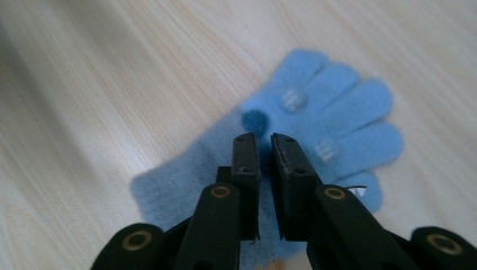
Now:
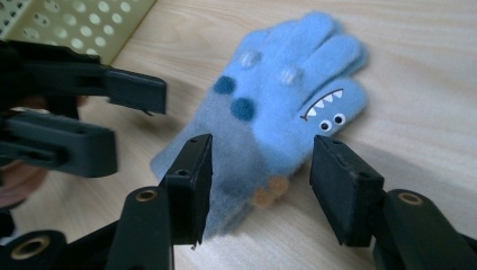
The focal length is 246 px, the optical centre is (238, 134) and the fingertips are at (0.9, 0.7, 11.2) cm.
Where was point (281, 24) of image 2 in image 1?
[340, 66]
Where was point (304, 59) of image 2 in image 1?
[347, 132]
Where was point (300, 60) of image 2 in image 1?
[343, 132]
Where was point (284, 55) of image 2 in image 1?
[330, 118]
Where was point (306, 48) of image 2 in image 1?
[354, 122]
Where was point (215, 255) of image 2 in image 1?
out of view
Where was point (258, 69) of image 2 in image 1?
[299, 119]
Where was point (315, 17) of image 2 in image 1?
[377, 88]
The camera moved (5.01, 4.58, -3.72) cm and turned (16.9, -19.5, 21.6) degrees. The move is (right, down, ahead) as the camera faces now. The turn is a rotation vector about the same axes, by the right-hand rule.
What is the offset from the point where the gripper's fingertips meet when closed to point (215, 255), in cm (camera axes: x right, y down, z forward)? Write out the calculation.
In image 1: out of view, so can't triangulate
Depth ≈ 13.4 cm
Right of the camera = (x − centre x) × depth ÷ focal length = (215 − 238) × 13.4 ÷ 246 = -1.3 cm
Down from the camera = (y − centre y) × depth ÷ focal length = (255 − 134) × 13.4 ÷ 246 = 6.6 cm
Offset = (right, down, depth) − fingertips = (-1.3, 6.6, 13.4) − (0.9, 0.7, 11.2) = (-2.2, 5.9, 2.2) cm
Between the fingers? no
